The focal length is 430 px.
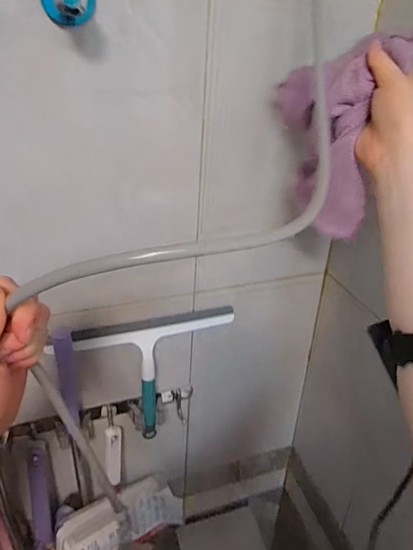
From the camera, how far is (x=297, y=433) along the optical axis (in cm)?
86.5

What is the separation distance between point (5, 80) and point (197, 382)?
1.700 ft

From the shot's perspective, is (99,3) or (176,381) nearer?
(99,3)

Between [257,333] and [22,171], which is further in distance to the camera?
[257,333]

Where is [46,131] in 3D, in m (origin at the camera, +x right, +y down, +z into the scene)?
(-0.175, -0.157, 0.445)

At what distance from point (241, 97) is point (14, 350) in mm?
372

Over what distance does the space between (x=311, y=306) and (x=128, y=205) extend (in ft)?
1.167

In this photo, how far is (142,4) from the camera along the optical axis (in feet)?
1.317

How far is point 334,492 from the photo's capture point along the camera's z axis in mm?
784

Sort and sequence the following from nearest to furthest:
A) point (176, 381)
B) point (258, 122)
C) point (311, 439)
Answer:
point (258, 122), point (176, 381), point (311, 439)

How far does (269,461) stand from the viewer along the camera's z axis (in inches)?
35.11

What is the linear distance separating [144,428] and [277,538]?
566 mm

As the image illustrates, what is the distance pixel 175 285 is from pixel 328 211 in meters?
0.252

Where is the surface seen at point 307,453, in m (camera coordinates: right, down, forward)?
(0.181, 0.317, 0.841)

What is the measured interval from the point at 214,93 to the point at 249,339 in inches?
15.35

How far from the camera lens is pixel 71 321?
558 mm

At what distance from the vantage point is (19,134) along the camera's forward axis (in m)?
0.440

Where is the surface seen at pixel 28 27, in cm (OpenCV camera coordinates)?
(-17.2, -23.9, 38.0)

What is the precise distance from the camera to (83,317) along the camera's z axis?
56.5 centimetres

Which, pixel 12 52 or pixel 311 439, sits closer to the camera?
pixel 12 52

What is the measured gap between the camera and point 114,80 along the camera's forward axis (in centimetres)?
43.6

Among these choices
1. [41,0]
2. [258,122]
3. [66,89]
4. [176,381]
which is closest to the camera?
[41,0]

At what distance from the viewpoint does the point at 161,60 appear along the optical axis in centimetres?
43.9
